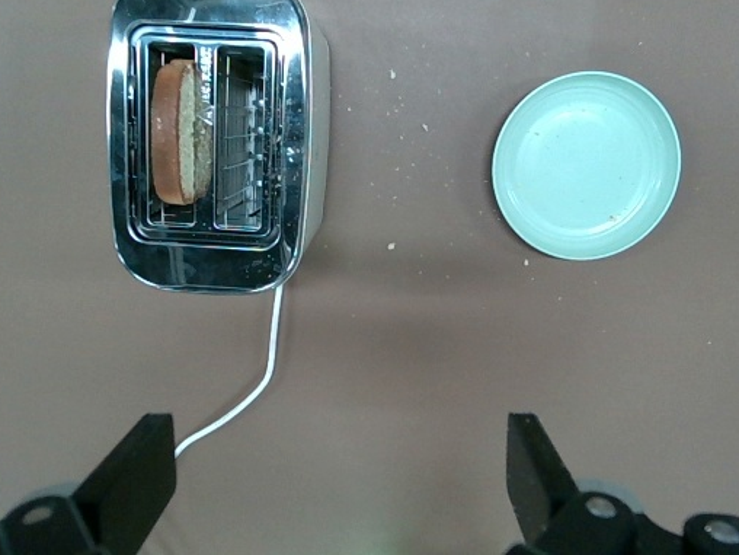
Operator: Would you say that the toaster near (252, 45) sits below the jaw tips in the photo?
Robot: no
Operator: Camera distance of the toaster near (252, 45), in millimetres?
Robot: 413
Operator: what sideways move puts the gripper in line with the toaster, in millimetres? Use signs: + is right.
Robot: -83
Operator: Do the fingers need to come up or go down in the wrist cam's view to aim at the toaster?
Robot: up
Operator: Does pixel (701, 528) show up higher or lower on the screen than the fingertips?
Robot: lower
